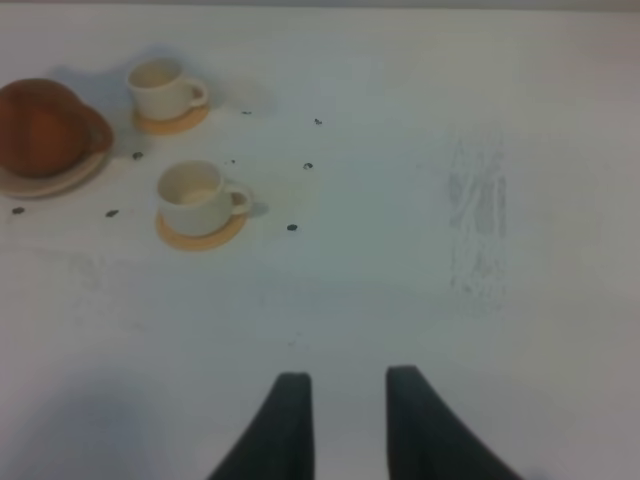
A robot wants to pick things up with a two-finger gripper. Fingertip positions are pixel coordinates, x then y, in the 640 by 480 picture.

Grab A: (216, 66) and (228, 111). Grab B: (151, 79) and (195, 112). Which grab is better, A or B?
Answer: B

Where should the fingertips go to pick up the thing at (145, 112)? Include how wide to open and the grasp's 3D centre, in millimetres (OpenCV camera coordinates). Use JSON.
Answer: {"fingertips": [[124, 107], [208, 82]], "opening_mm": 83, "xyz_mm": [-148, -140, 586]}

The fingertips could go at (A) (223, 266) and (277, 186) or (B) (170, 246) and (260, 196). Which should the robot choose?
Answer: B

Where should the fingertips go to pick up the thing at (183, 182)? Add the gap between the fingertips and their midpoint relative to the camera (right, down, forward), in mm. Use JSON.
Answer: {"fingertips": [[173, 252], [230, 174]], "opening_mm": 89, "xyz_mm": [-94, -24, 481]}

